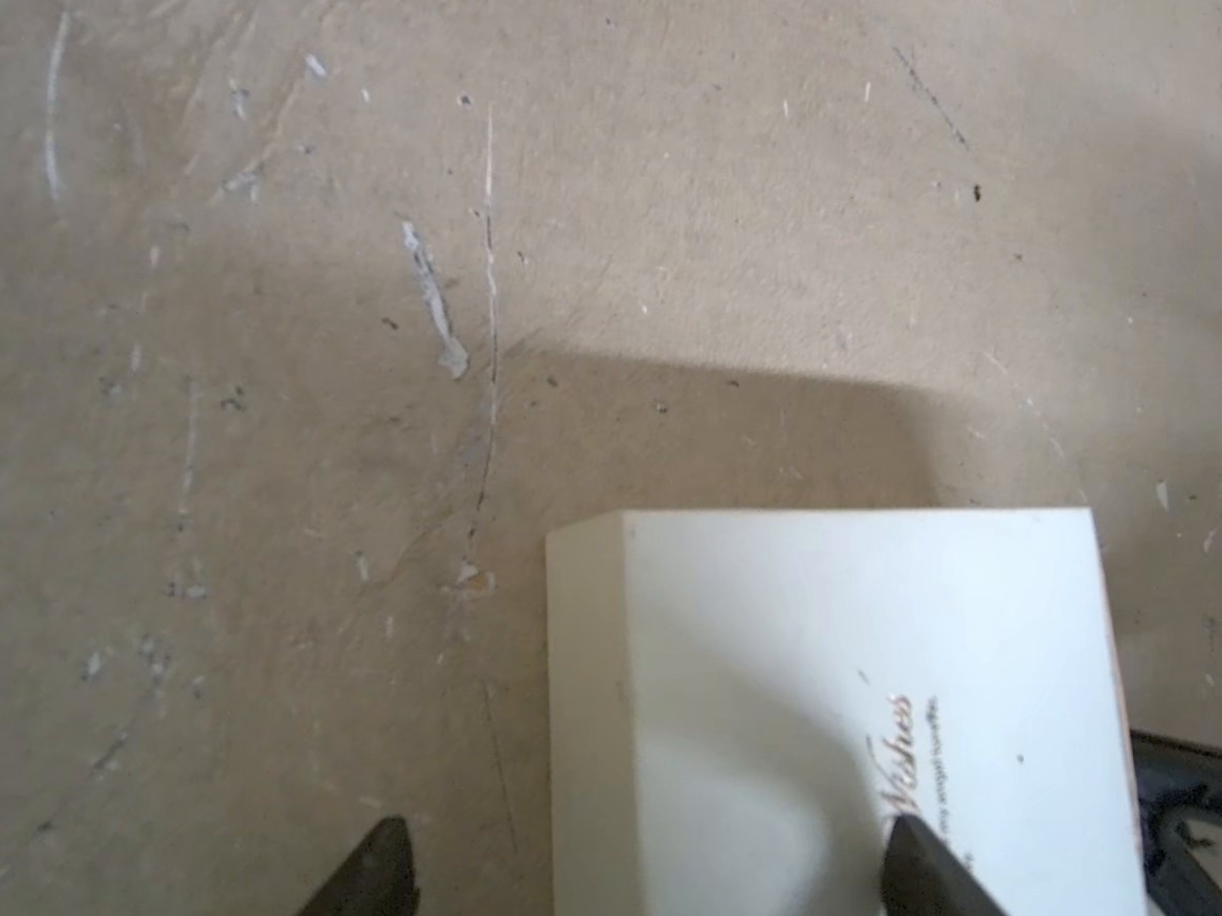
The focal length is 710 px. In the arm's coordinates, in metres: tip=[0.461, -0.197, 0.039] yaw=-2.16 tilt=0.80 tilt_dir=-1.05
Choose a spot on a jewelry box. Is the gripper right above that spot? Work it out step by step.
Jewelry box: pixel (747, 665)
Going straight down, the gripper lands at: (657, 863)
Offset right in the picture ≈ 0.008 m
Offset up in the picture ≈ 0.024 m
Picture right, in the arm's axes = (cos(yaw), sin(yaw)) = (cos(-2.16), sin(-2.16)) = (-0.556, -0.831)
Picture up, in the arm's axes = (-sin(yaw), cos(yaw)) = (0.831, -0.556)
Move = offset right * picture right + offset up * picture up = 0.008 * (-0.556, -0.831) + 0.024 * (0.831, -0.556) = (0.015, -0.020) m
New position = tip + move = (0.461, -0.197) + (0.015, -0.020) = (0.476, -0.217) m
Length of the move = sqrt(0.015^2 + (-0.020)^2) = 0.025 m
Lined up (within 0.02 m)? 0.025 >= 0.02, so no
